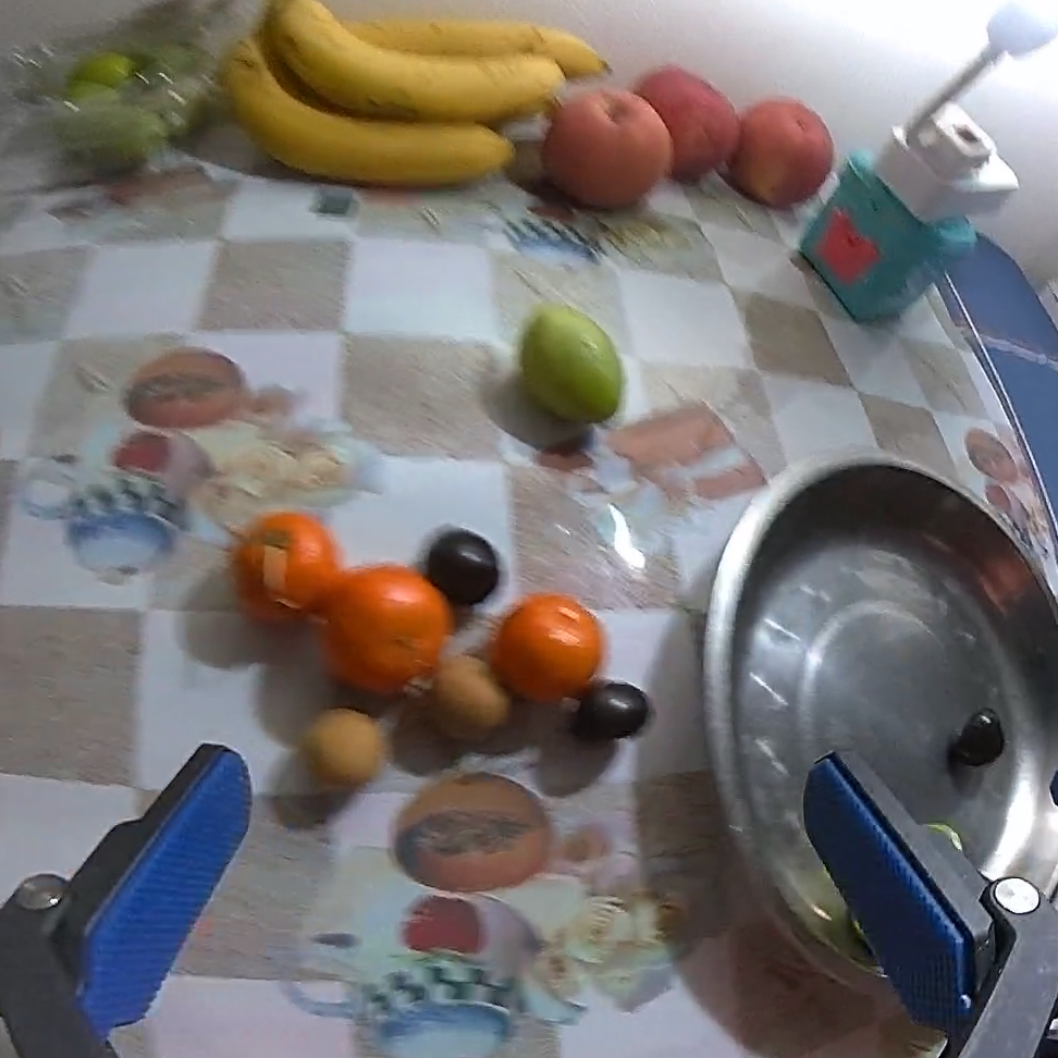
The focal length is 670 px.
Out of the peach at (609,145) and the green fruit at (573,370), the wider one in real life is the peach.
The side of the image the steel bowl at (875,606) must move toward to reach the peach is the left.
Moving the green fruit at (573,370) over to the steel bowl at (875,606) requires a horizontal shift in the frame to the right.
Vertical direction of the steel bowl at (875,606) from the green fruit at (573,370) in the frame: down
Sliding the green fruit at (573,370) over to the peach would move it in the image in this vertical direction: up.
